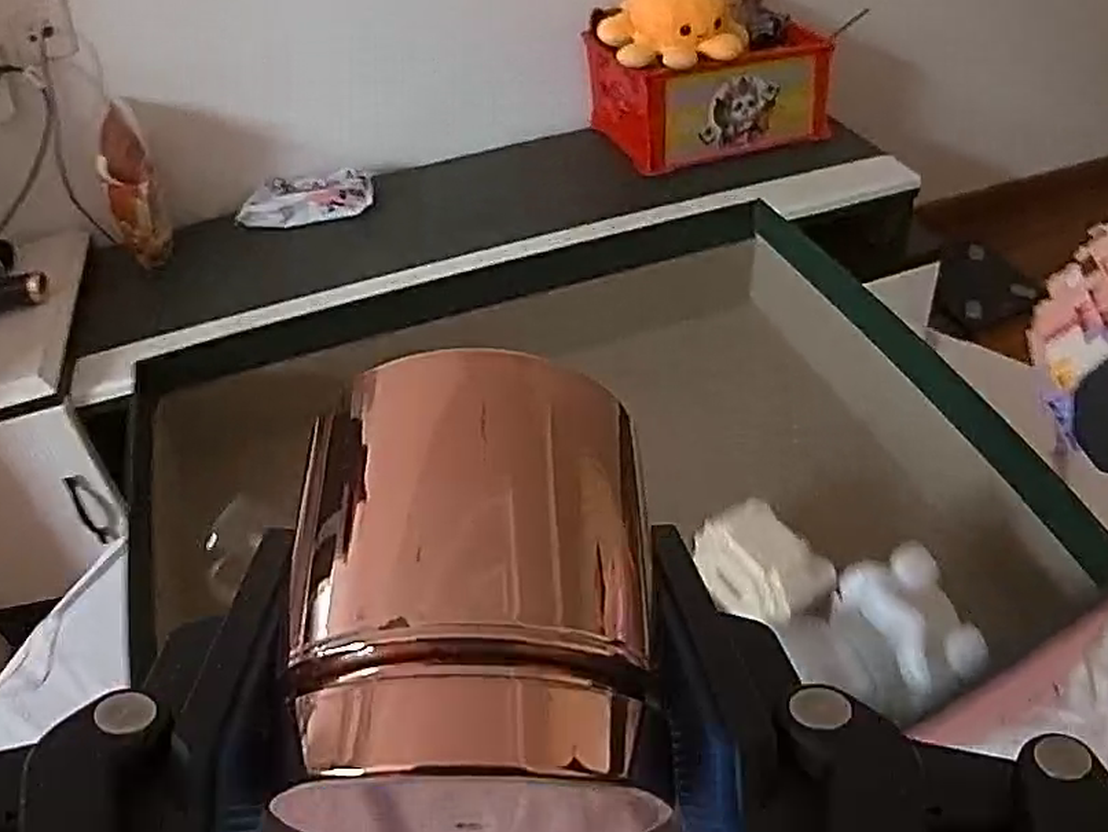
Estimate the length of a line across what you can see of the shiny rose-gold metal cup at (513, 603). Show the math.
Physical size ≈ 3.9 cm
Endpoints: (289, 603), (648, 603)
Size in pixels = 648 - 289 = 359 px
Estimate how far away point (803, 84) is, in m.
1.139
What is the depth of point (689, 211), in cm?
107.5
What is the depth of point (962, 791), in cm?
6.4
